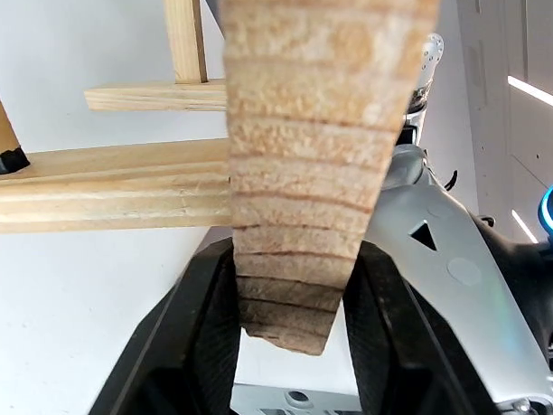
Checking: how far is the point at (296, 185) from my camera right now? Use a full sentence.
Looking through the camera, the point at (296, 185) is about 0.062m away.

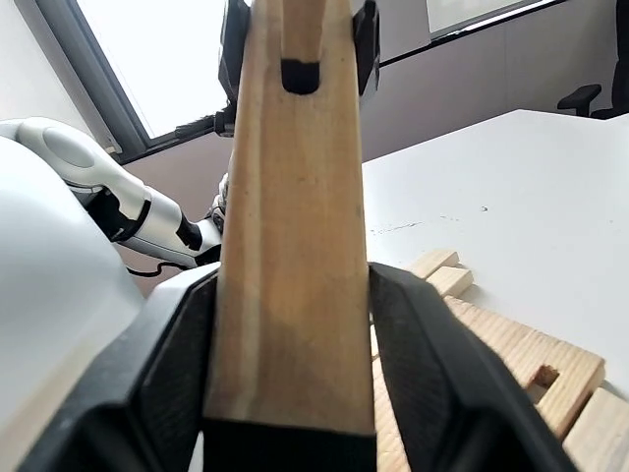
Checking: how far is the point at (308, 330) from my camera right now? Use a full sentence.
Looking through the camera, the point at (308, 330) is about 0.082m away.

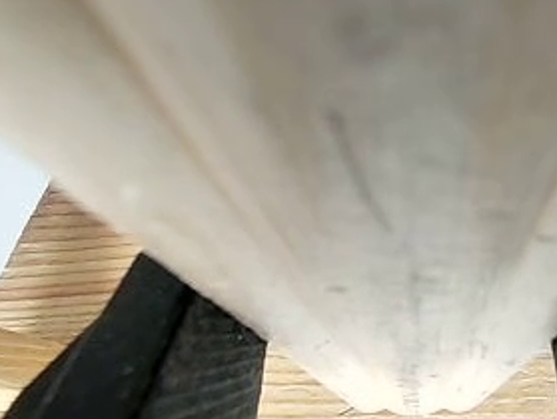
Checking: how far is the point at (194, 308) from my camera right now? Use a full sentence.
Looking through the camera, the point at (194, 308) is about 0.070m away.

